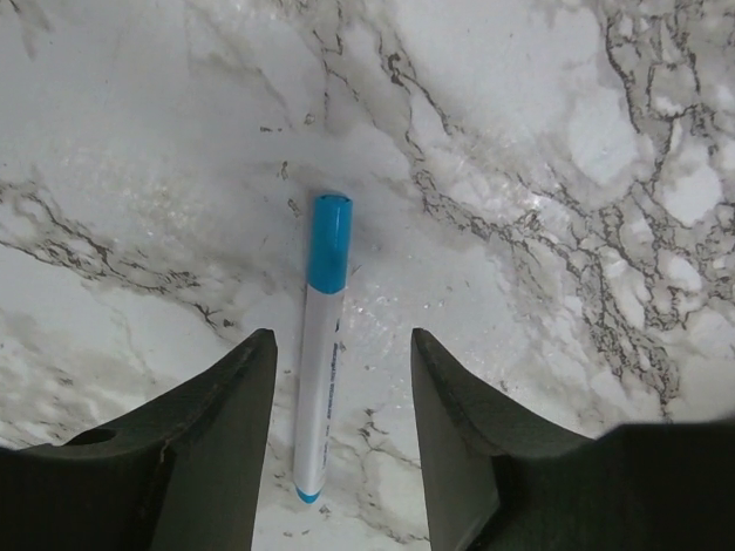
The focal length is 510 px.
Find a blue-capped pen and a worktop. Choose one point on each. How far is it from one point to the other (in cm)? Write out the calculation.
Blue-capped pen: at (320, 340), depth ~ 17.7 cm
Worktop: at (591, 164), depth ~ 17.4 cm
Gap in the image plane ~ 11.1 cm
Depth gap = 17.7 - 17.4 = 0.3 cm
Straight-line distance = sqrt(gap in the image plane**2 + depth gap**2) = sqrt(11.1**2 + 0.3**2) = 11.1 cm
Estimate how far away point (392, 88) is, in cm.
15.6
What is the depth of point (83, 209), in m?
0.157
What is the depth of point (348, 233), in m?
0.167
